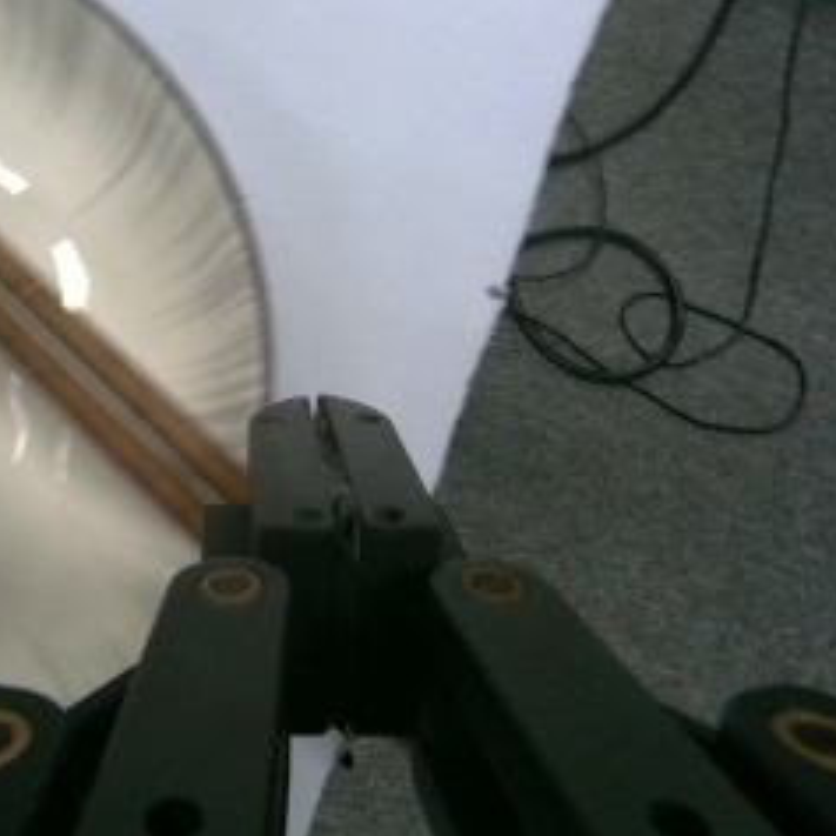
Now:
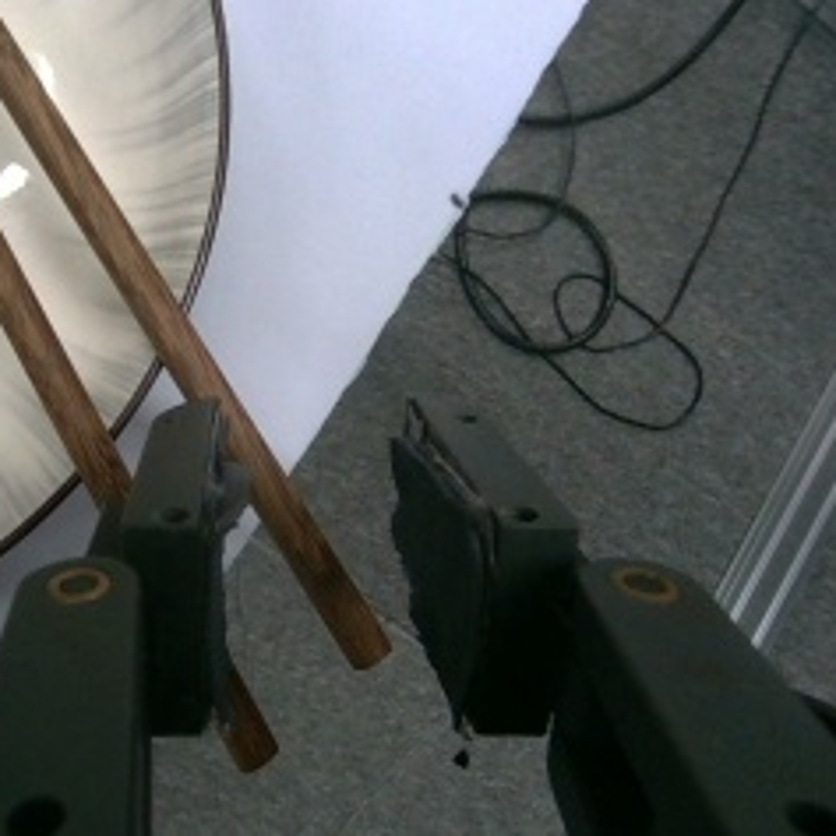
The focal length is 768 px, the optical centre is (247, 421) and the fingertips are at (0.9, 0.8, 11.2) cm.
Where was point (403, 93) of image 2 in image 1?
[419, 207]
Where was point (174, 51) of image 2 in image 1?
[199, 234]
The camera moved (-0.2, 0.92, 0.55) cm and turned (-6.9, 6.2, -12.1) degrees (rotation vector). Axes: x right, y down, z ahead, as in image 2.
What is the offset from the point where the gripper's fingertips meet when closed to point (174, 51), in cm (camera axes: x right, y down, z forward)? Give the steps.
In image 1: (199, 234)
Lens distortion: small
Without the rotation = (199, 234) rotated by (6.9, -6.2, 12.1) degrees = (164, 115)
Parallax in y = 115 - 51 = 64 px
Pixels from centre = 115 - 421 = -306 px
Depth = (focal length * move down - pixels from centre * move ahead) / parallax = (768 * 0.92 - (-306) * 0.55) / 64 = (706.56 - (-168.3)) / 64 = 874.86 / 64 = 13.7 cm
Right of the camera = (x - centre x) * depth / focal length = (174 - 247) * 13.7 / 768 = -1.3 cm
Down from the camera = (y - centre y) * depth / focal length = (51 - 421) * 13.7 / 768 = -6.6 cm
Offset = (right, down, depth) - fingertips = (-1.3, -6.6, 13.7) - (0.9, 0.8, 11.2) = (-2.2, -7.4, 2.5) cm
Between the fingers? no
